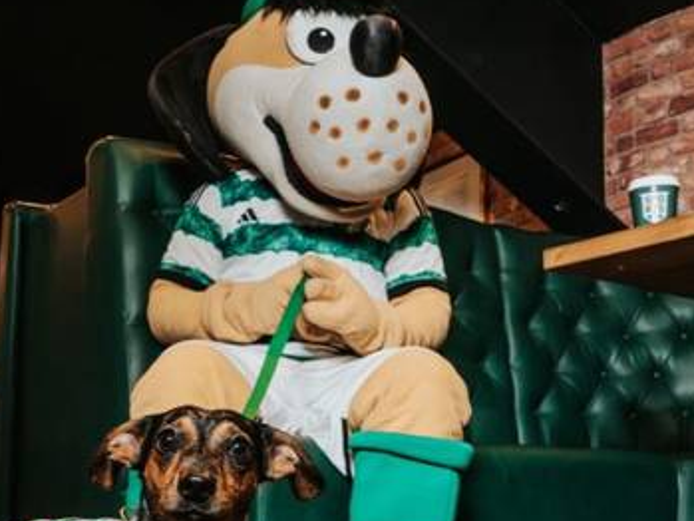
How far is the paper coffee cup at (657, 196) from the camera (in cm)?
179.6
